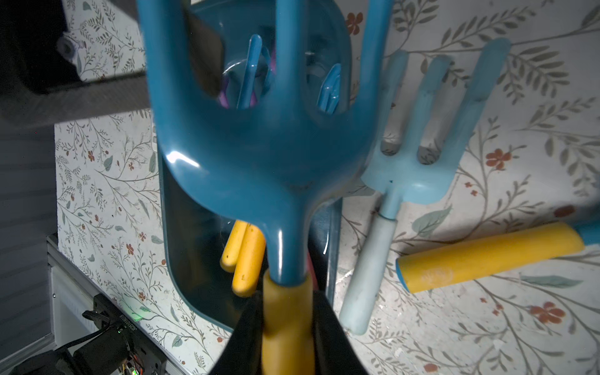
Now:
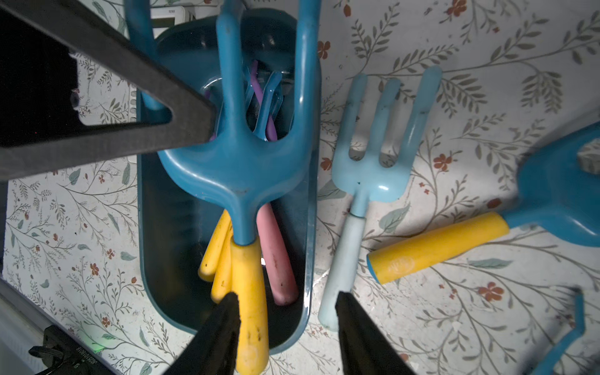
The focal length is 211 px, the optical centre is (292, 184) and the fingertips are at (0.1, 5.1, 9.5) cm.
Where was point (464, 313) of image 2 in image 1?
[509, 331]
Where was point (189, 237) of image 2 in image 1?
[211, 227]
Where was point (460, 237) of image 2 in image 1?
[514, 249]
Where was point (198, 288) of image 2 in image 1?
[221, 277]
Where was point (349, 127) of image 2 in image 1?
[382, 117]
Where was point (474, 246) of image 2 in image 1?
[533, 261]
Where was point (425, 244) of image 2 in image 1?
[469, 255]
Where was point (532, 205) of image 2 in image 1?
out of view
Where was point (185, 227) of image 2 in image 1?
[208, 217]
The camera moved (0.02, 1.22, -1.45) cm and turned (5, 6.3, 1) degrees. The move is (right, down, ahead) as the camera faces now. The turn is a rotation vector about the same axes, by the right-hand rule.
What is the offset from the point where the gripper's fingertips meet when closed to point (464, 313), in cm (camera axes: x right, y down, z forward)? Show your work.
Match in image 1: (509, 331)
Lens distortion: small
Corrected for the turn = (509, 331) rotated by (-5, -6.3, -1) degrees = (480, 339)
Shift in y = 339 - 313 = 26 px
Pixels from centre = 339 - 184 = 155 px
Depth = (focal length * move down - pixels from centre * move ahead) / shift = (211 * 1.22 - 155 * (-1.45)) / 26 = (257.42 - (-224.75)) / 26 = 482.17 / 26 = 18.5 cm
Right of the camera ~ 15.2 cm
Down from the camera ~ 10.6 cm
From the fingertips = (right, down, depth) - fingertips = (15.2, 10.6, 18.5) - (0.1, 5.1, 9.5) = (15.1, 5.5, 9.0) cm
Is that point where the fingertips would close? no
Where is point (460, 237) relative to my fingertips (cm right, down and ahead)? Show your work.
Match in image 1: (514, 249)
Lens distortion: small
Corrected for the turn = (514, 249) rotated by (-5, -6.3, -1) degrees = (476, 259)
Shift in y = 259 - 237 = 22 px
Pixels from centre = 259 - 184 = 75 px
Depth = (focal length * move down - pixels from centre * move ahead) / shift = (211 * 1.22 - 75 * (-1.45)) / 22 = (257.42 - (-108.75)) / 22 = 366.17 / 22 = 16.6 cm
Right of the camera ~ 13.3 cm
Down from the camera ~ 3.9 cm
From the fingertips = (right, down, depth) - fingertips = (13.3, 3.9, 16.6) - (0.1, 5.1, 9.5) = (13.2, -1.2, 7.1) cm
Is that point where the fingertips would close? no
